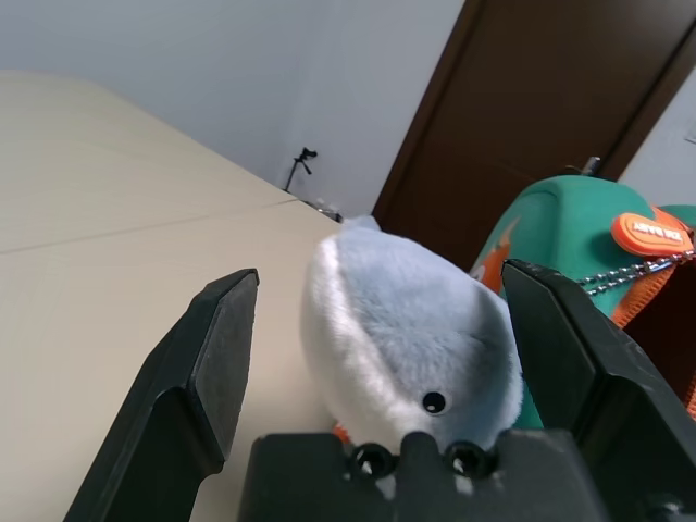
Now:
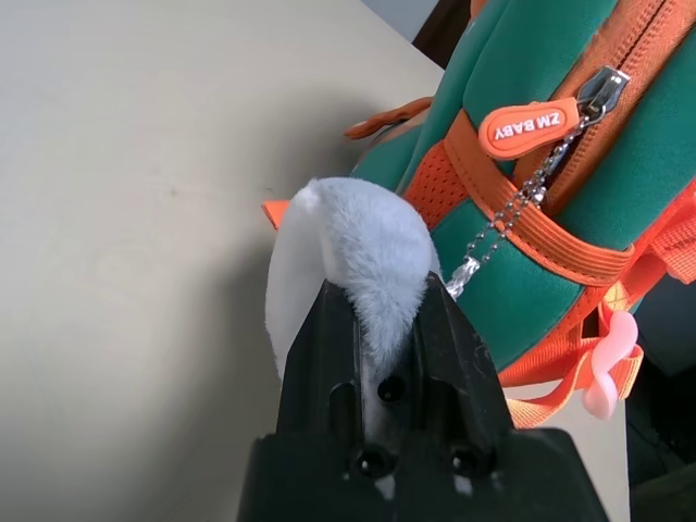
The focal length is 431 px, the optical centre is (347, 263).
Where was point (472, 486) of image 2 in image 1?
on the gripper
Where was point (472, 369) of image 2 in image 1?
on the gripper
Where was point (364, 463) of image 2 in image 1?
on the gripper
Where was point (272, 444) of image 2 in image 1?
on the gripper
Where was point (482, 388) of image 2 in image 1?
on the gripper
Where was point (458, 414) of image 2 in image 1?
on the gripper
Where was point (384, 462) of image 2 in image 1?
on the gripper
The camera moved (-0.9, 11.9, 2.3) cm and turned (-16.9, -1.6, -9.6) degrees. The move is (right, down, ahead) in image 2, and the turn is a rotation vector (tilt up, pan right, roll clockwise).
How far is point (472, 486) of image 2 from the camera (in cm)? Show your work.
Match in image 1: it moves with the camera, so can't triangulate
Depth ~ 5.6 cm
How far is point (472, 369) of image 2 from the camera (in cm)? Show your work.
Match in image 1: it moves with the camera, so can't triangulate
Depth ~ 8.3 cm
